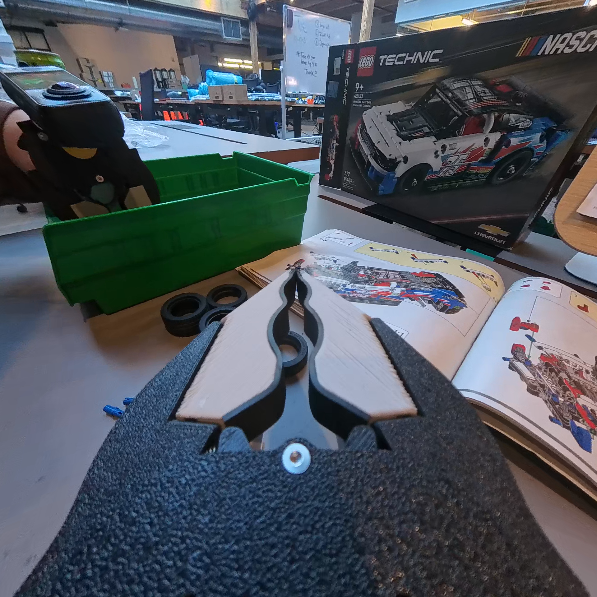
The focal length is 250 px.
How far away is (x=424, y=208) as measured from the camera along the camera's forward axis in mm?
475

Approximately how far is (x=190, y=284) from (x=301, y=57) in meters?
3.264

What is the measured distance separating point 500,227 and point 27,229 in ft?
2.510

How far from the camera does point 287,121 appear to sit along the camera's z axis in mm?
4383

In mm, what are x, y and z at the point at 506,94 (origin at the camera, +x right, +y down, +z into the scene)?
(278, -272, 335)

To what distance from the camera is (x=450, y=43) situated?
1.187ft

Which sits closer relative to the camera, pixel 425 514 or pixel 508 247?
pixel 425 514

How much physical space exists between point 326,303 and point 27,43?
27.489 feet

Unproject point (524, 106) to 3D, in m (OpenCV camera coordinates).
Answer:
(0.293, -0.249, 0.325)

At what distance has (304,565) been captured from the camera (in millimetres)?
39

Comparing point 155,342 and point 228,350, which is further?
point 155,342

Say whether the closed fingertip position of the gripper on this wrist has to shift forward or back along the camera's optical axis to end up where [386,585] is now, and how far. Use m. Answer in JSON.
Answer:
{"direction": "back", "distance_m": 0.116}

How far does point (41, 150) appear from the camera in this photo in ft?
0.669

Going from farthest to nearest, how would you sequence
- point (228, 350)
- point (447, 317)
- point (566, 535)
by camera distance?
1. point (447, 317)
2. point (566, 535)
3. point (228, 350)

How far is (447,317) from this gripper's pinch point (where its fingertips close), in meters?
0.151

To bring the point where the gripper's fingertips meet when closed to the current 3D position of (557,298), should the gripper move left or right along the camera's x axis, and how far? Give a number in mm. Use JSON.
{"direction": "right", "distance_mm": 241}

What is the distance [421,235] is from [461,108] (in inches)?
7.45

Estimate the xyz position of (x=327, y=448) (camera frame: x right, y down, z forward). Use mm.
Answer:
(19, 100, 167)

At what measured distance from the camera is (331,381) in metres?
0.073

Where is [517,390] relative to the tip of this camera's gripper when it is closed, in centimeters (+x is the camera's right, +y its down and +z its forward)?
(14.2, 7.3, 0.9)

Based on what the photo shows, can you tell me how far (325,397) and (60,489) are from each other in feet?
0.611

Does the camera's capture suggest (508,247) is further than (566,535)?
Yes

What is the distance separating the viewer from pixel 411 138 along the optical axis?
45.2 cm

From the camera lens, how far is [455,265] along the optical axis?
0.293 m

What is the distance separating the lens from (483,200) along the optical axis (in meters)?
0.396

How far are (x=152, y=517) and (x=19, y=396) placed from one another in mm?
240

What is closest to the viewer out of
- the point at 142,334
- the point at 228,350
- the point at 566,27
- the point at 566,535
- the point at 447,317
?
the point at 228,350
